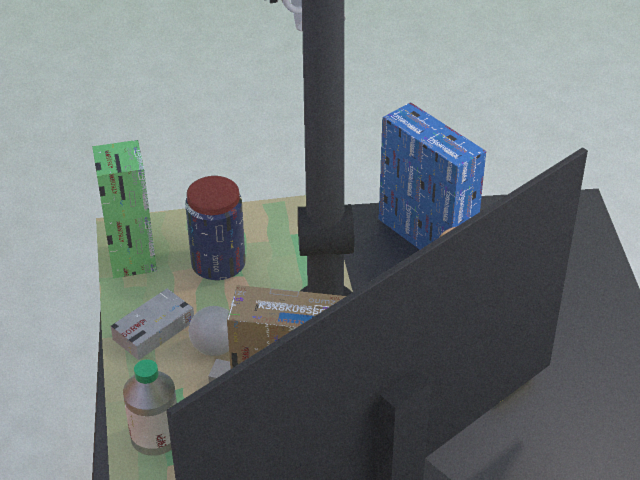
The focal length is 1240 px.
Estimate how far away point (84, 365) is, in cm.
303.6
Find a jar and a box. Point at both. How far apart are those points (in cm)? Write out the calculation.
Jar: at (215, 227), depth ~ 181.5 cm
Box: at (125, 208), depth ~ 181.4 cm
Offset in the image plane ~ 13.4 cm
Depth offset = 181.5 - 181.4 = 0.1 cm
Distance = sqrt(offset in the image plane**2 + depth offset**2) = sqrt(13.4**2 + 0.1**2) = 13.4 cm
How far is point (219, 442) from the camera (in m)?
1.192
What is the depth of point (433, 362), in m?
1.408
